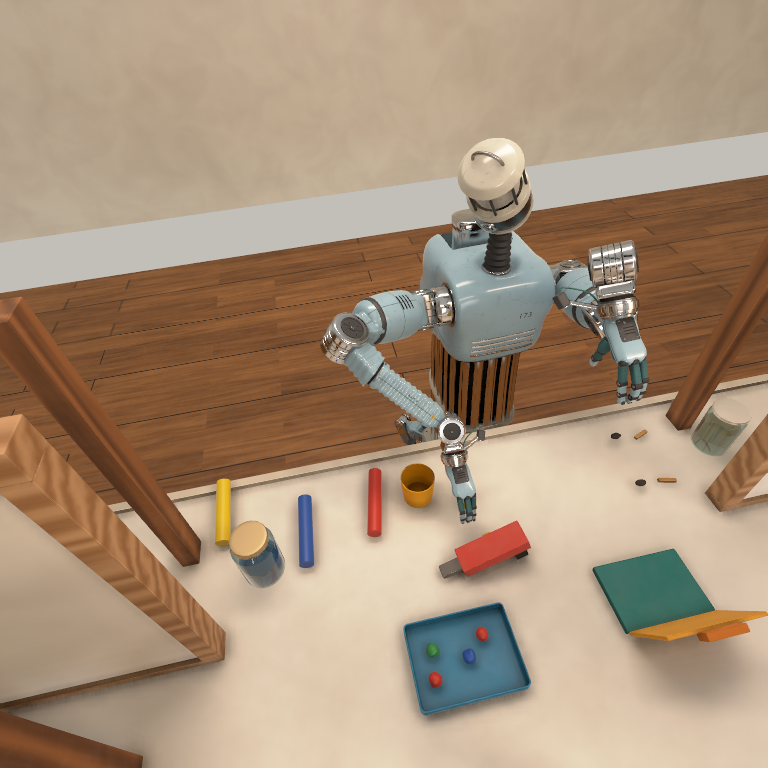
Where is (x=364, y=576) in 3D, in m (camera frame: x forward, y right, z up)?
(1.091, -0.046, -0.449)

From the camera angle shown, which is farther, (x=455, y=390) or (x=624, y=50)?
(x=624, y=50)

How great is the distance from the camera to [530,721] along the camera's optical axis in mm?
880

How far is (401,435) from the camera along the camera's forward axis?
7.063 ft

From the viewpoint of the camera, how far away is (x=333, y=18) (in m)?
3.522

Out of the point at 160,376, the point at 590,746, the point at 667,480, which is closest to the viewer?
the point at 590,746

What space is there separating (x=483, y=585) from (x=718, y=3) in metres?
5.366

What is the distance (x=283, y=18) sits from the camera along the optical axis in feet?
11.365

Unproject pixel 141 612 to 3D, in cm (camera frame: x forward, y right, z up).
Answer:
(78.3, -40.6, -38.3)

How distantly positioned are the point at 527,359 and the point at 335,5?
302.3 cm

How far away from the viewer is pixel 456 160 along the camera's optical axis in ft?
14.586

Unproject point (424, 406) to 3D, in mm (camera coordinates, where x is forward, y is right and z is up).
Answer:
(1070, 93, -52)

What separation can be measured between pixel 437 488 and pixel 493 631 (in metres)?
0.365

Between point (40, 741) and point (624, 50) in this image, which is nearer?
point (40, 741)

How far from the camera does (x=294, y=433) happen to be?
2.414 metres

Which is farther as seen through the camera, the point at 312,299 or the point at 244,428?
the point at 312,299

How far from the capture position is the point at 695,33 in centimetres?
408.8

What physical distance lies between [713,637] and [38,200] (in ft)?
16.860

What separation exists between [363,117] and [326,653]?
418.4 centimetres

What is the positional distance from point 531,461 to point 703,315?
2.316 meters

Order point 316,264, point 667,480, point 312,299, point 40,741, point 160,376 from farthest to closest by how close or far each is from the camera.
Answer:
point 316,264 → point 312,299 → point 160,376 → point 667,480 → point 40,741

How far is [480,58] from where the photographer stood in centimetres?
389.6

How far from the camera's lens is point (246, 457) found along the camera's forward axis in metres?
2.324
